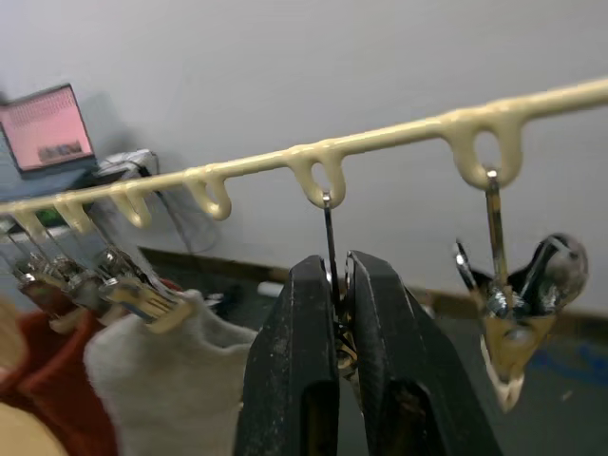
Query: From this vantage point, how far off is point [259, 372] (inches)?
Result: Depth: 2.5 in.
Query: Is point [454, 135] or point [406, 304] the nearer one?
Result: Point [406, 304] is closer.
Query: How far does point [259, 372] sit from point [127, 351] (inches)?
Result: roughly 3.4 in
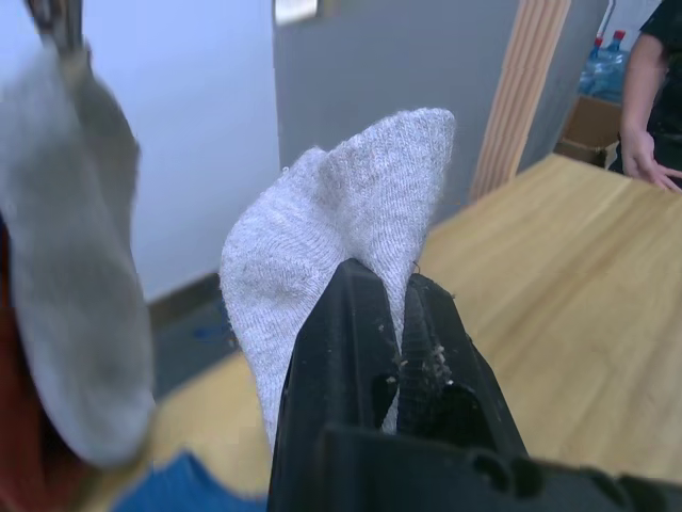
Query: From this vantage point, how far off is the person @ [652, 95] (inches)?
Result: Depth: 34.2 in.
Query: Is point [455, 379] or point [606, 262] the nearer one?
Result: Point [455, 379] is closer.
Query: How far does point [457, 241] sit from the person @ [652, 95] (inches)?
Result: roughly 31.1 in
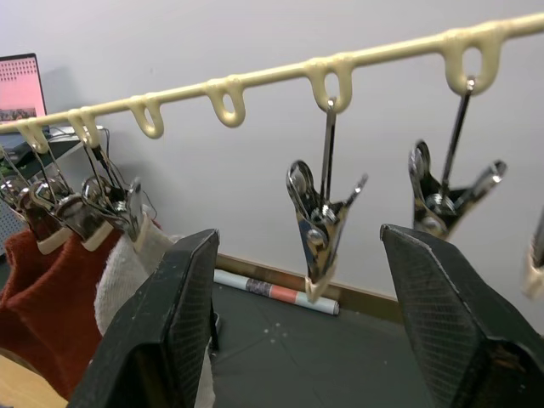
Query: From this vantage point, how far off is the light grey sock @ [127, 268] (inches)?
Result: Depth: 7.1 in.
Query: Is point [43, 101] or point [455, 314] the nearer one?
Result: Point [455, 314] is closer.
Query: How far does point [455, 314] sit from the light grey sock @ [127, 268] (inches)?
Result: roughly 6.4 in
